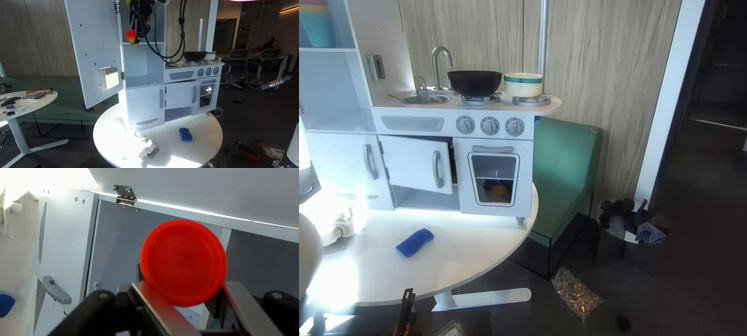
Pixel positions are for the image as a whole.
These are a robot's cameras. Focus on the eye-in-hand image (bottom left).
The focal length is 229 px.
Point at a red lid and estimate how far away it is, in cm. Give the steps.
Position in the image: (183, 263)
Opposite edges: (149, 232), (217, 291)
Apparent size = √((217 − 149)² + (291 − 232)²) = 90 px
Physical size ≈ 4.7 cm
Distance from the camera = focal length × physical size ÷ apparent size = 229 × 4.7 ÷ 90 = 12.0 cm
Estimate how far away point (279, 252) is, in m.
0.31
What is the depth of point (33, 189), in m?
0.63
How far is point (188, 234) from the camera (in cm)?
13.0
